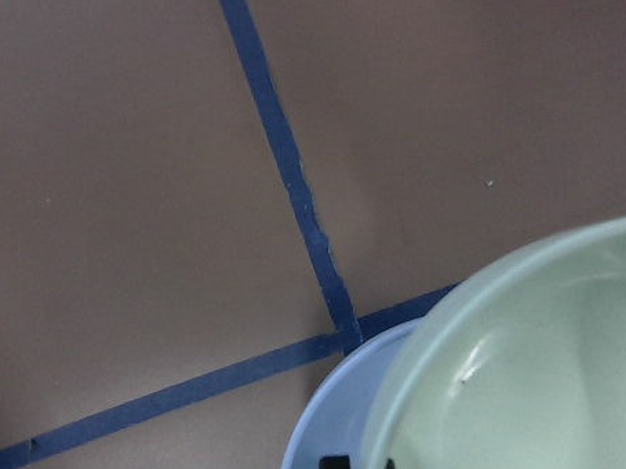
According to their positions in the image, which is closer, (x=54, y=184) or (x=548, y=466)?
(x=548, y=466)

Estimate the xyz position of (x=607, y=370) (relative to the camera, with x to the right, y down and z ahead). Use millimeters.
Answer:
(78, 36, 168)

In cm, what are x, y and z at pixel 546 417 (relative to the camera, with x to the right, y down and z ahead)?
(6.3, 4.9, 17.2)

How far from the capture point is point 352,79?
255mm

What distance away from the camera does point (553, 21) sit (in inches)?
10.15

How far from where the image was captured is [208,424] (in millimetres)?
262

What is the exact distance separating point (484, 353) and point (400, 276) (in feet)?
0.310

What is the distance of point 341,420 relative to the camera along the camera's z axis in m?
0.231

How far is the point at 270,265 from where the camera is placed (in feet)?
0.850

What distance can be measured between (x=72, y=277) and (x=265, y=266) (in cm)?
7.7

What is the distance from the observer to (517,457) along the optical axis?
0.569ft

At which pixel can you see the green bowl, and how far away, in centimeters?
[579,404], 17.0 centimeters

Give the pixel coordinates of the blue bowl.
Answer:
(323, 450)

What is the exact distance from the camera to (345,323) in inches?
10.31

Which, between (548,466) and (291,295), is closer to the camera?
(548,466)

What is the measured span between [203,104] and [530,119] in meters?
0.130

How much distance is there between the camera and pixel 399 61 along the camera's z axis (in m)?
0.256

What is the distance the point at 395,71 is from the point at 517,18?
5.2 cm
